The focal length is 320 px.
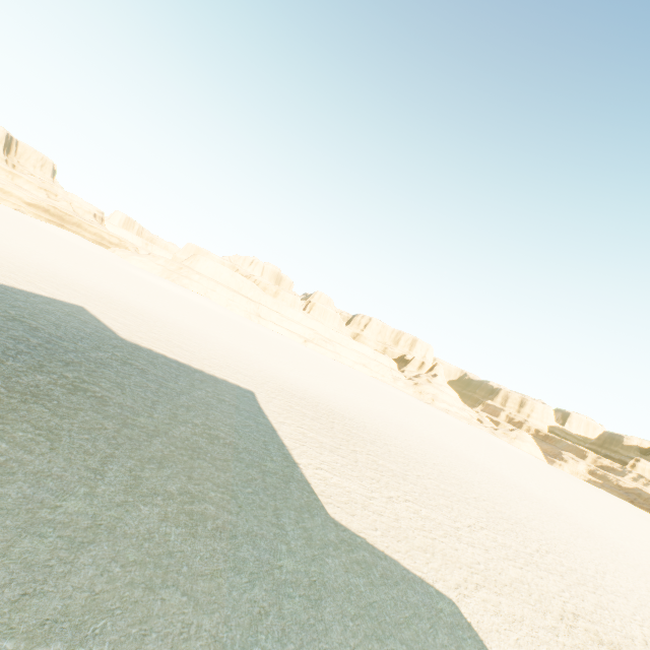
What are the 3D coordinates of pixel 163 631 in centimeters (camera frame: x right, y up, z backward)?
(-194, -367, -389)

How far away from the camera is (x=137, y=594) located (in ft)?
13.7

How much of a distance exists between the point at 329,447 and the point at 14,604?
1108 centimetres

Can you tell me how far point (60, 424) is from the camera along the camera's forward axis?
681 cm

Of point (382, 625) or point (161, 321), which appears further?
point (161, 321)

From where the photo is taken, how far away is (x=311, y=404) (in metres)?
20.4

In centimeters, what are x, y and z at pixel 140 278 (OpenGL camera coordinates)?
(-3033, 760, -5347)

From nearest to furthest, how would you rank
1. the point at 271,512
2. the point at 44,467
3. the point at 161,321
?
the point at 44,467 → the point at 271,512 → the point at 161,321

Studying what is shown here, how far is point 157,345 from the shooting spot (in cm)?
1678

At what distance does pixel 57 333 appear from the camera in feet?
38.7

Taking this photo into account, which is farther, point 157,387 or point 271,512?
point 157,387

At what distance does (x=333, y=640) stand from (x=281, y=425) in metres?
9.04

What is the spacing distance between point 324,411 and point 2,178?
9959 centimetres

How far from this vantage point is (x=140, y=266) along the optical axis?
74.4 metres

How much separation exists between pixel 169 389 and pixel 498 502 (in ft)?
60.7

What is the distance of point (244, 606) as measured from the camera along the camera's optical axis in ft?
15.4

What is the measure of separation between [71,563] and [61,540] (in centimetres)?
41

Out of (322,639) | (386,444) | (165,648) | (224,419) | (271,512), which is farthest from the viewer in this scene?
(386,444)

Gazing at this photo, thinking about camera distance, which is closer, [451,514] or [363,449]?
[451,514]

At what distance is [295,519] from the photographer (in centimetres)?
743

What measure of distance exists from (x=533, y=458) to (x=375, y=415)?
70.6 metres

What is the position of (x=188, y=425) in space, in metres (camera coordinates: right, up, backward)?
(-4.02, -2.94, -9.56)

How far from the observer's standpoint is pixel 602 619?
9938 mm
